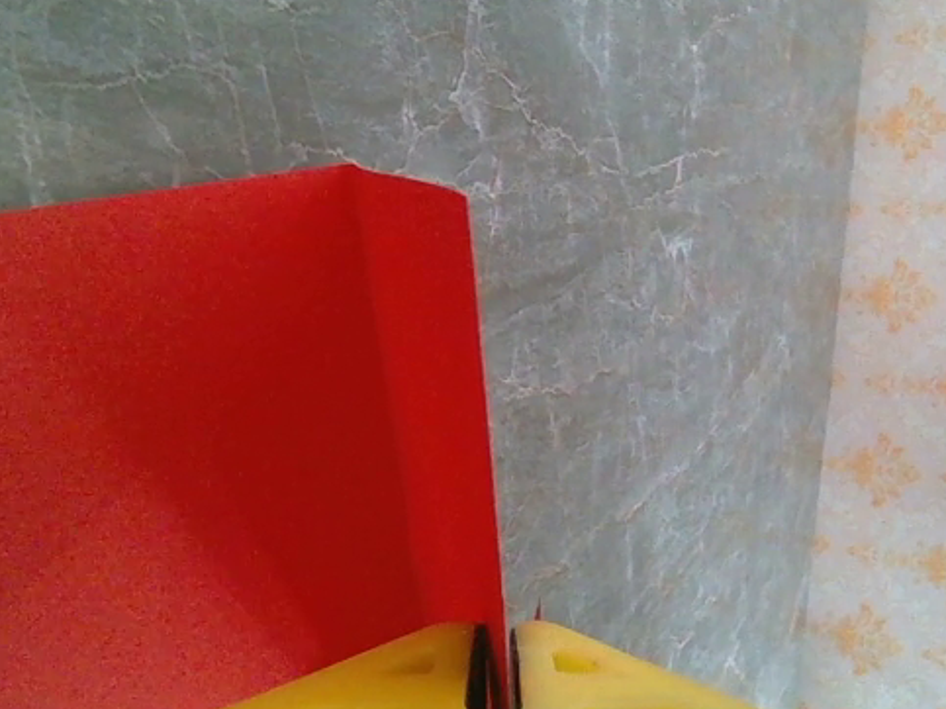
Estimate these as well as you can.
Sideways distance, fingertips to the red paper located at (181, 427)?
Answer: left: 4.8 cm
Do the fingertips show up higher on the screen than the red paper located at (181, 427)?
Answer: no
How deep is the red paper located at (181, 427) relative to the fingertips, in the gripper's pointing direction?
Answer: 3.0 cm
